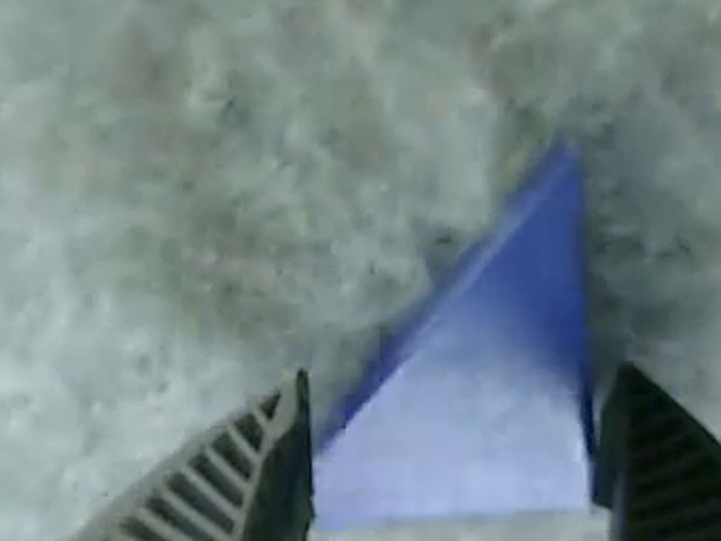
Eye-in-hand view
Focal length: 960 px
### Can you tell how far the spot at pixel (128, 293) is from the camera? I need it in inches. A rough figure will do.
Around 5 in.

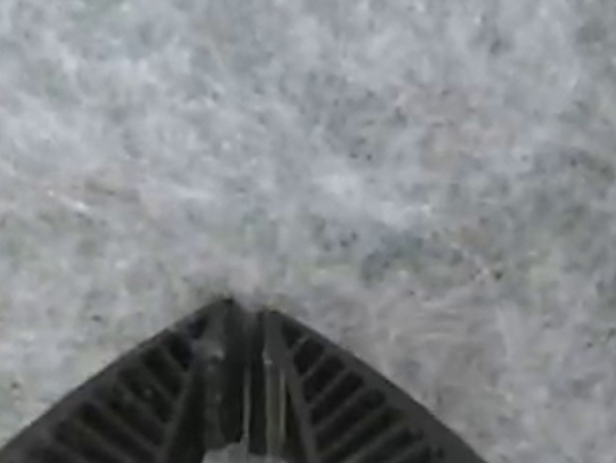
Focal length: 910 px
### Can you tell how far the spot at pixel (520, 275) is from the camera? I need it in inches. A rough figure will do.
Around 5 in.

